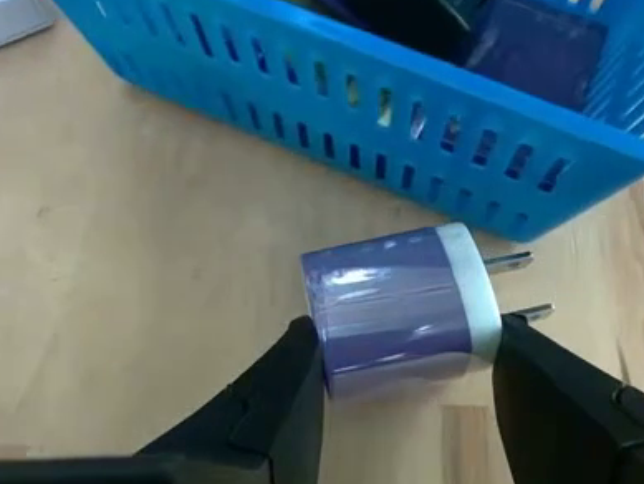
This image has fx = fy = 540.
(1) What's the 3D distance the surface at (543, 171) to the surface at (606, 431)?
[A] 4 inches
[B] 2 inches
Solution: B
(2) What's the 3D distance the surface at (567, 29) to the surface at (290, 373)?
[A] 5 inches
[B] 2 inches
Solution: A
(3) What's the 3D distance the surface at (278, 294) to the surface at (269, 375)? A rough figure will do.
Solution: 2 inches
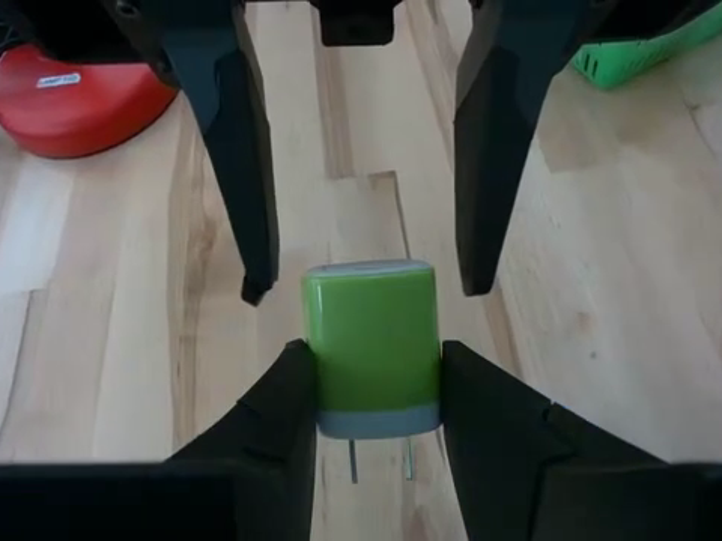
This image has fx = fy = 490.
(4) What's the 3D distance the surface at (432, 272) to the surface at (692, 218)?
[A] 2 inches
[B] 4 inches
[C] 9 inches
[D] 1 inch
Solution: C
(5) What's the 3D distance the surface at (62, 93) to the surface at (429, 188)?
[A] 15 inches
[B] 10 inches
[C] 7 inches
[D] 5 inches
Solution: B
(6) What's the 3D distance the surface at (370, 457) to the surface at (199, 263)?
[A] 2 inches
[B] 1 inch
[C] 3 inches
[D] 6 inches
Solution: D
